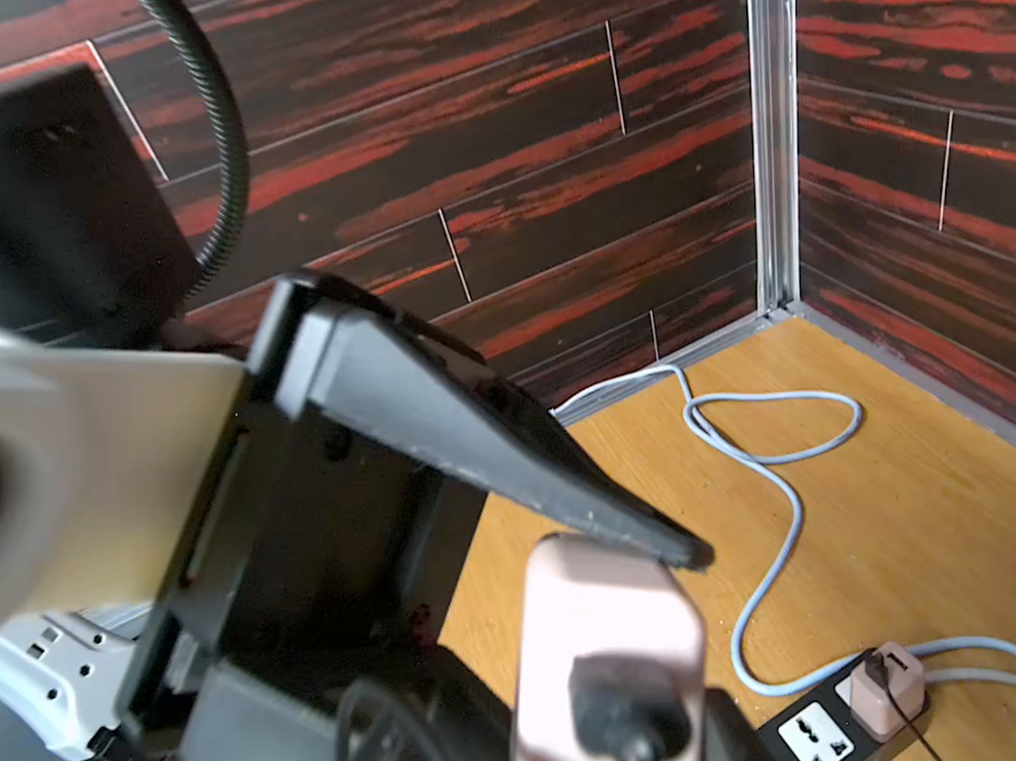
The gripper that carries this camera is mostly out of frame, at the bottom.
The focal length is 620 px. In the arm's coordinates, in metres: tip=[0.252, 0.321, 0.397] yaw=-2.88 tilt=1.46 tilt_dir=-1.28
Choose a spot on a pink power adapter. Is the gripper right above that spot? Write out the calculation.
Pink power adapter: pixel (604, 620)
Where the gripper would land: below the picture
Gap right in the picture ≈ 0.013 m
Gap up in the picture ≈ 0.005 m
Picture right, in the arm's axes = (cos(yaw), sin(yaw)) = (cos(-2.88), sin(-2.88)) = (-0.966, -0.259)
Picture up, in the arm's axes = (-sin(yaw), cos(yaw)) = (0.259, -0.966)
Move = gap right · picture right + gap up · picture up = 0.013 · (-0.966, -0.259) + 0.005 · (0.259, -0.966) = (-0.011, -0.008) m
Target = tip + move = (0.252, 0.321) + (-0.011, -0.008) = (0.241, 0.313) m
Distance to move = √((-0.011)² + (-0.008)²) = 0.014 m
Lined up (within 0.02 m)? 0.014 < 0.02, so yes
